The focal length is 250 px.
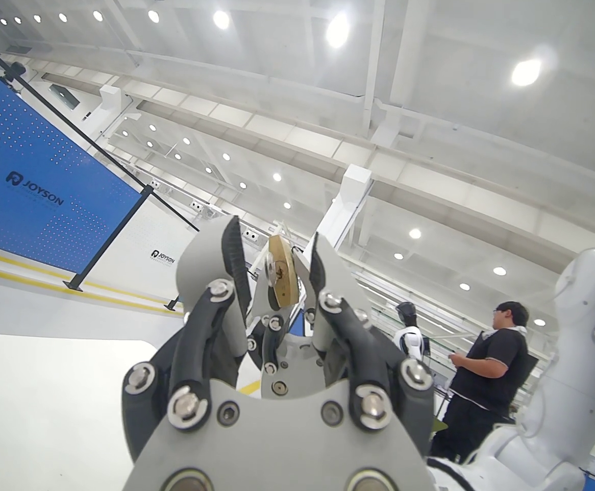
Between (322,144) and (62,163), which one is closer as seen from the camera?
(62,163)

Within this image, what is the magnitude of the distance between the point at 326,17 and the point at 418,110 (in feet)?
5.616

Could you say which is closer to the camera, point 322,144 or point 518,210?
point 518,210

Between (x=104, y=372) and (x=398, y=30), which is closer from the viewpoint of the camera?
(x=104, y=372)

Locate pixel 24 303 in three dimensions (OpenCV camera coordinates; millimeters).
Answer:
(-1718, 372, 1359)

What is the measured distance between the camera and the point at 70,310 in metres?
1.686

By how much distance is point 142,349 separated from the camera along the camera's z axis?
1.948ft

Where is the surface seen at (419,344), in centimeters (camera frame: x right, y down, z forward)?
(117.7, 95.6, 235.7)

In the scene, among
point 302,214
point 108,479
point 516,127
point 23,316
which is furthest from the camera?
point 302,214

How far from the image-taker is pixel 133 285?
2687 mm

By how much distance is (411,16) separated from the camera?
7.985 feet

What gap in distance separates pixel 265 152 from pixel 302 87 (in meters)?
1.771

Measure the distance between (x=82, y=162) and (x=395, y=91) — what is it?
144.25 inches

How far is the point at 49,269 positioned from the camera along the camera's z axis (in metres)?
1.861

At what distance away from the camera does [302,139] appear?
459.1cm

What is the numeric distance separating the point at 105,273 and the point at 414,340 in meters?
3.102

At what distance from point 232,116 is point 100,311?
462.2 cm

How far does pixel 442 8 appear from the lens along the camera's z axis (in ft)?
7.466

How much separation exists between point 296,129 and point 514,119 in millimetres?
3335

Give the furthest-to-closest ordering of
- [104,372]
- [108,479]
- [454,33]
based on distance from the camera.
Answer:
1. [454,33]
2. [104,372]
3. [108,479]

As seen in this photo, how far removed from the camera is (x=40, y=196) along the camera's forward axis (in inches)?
62.03

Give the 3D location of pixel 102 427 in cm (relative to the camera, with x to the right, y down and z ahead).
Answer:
(-27.7, 26.0, 31.6)

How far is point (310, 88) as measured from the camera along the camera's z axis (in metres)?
3.945
